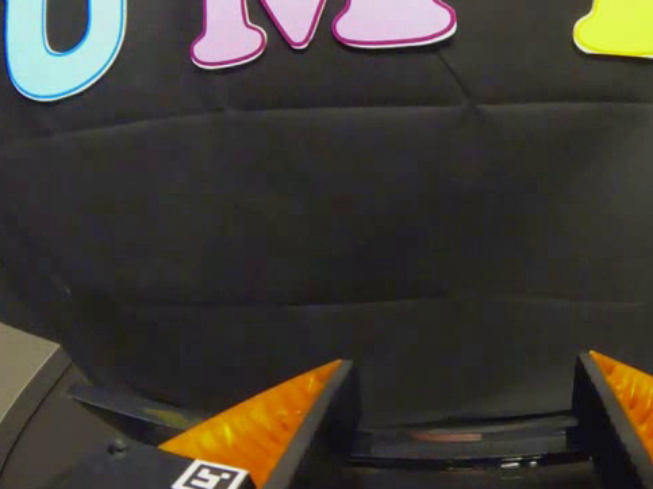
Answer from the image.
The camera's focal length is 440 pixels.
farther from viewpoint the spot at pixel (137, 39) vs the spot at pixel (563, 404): the spot at pixel (563, 404)
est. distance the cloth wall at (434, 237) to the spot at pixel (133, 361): 75.9 centimetres
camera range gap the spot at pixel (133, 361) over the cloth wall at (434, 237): 30.9 centimetres
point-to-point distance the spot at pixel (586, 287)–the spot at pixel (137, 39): 81.1 centimetres
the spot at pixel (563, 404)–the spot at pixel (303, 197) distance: 68.8 centimetres
